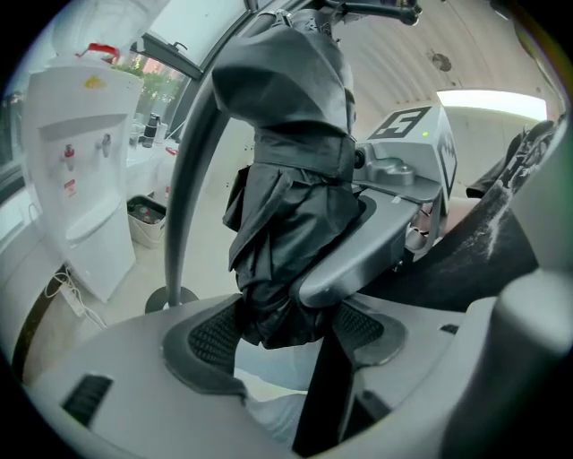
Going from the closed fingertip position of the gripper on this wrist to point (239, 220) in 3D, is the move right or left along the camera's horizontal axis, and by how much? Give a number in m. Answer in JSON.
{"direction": "left", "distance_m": 0.045}

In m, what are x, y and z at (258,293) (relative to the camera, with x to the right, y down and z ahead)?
(-0.020, 0.046, 0.090)

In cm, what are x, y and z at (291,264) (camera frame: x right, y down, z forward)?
(0.3, 2.3, 8.6)

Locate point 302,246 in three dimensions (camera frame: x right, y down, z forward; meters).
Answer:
(0.010, 0.010, 0.084)

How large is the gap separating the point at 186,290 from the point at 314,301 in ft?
2.674

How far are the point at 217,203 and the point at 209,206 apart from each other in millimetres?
115

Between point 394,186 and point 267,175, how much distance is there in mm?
110

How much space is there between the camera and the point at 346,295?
8.7 centimetres

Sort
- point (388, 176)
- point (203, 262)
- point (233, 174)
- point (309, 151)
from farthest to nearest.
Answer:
point (233, 174) > point (203, 262) > point (388, 176) > point (309, 151)

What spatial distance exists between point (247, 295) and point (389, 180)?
0.155 metres

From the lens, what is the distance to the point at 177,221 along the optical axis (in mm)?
194

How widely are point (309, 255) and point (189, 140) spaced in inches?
7.47

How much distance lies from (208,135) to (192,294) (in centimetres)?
78.5

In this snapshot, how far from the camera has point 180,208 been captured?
181 mm

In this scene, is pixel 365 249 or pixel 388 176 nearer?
pixel 365 249

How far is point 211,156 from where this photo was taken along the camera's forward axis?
16.6 centimetres

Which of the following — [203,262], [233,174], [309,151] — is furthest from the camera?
[233,174]

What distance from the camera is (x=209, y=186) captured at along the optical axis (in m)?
1.215

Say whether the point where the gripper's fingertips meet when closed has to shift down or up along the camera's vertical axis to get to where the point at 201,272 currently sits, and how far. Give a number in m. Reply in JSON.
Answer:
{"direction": "down", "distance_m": 0.217}

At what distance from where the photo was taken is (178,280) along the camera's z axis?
0.312 m

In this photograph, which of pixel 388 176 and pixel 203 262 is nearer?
pixel 388 176

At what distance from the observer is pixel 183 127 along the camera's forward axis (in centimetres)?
92.4

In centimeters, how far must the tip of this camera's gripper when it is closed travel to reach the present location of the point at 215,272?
86.0

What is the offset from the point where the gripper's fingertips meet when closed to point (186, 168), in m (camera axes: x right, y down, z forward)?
(-0.141, -0.135, 0.037)

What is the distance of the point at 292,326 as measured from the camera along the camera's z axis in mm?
93

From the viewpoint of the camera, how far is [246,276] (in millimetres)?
90

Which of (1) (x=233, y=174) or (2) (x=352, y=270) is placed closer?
(2) (x=352, y=270)
